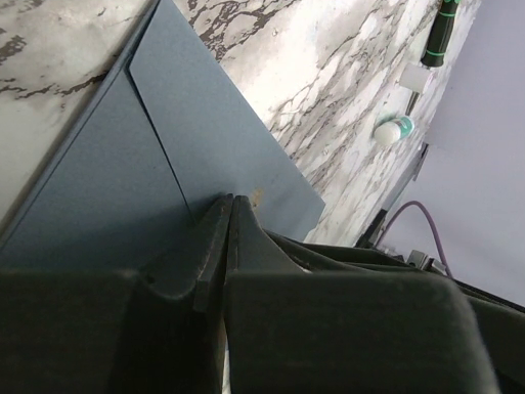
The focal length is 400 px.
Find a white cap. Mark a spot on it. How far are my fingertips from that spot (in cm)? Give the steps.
Where the fingertips would meet: pixel (230, 204), depth ≈ 14.9 cm
White cap: pixel (387, 133), depth ≈ 32.5 cm
Ahead = object depth - fingertip depth = 32.5 - 14.9 = 17.6 cm
Right of the fingertips ≈ 11.9 cm
Down from the fingertips ≈ -3.5 cm
Total distance = √(ahead² + right² + down²) = √(17.6² + 11.9² + (-3.5)²) = 21.5 cm
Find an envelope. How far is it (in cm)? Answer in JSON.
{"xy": [167, 138], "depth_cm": 10.7}
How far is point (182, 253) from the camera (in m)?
0.091
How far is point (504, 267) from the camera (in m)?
0.799
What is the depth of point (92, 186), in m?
0.092
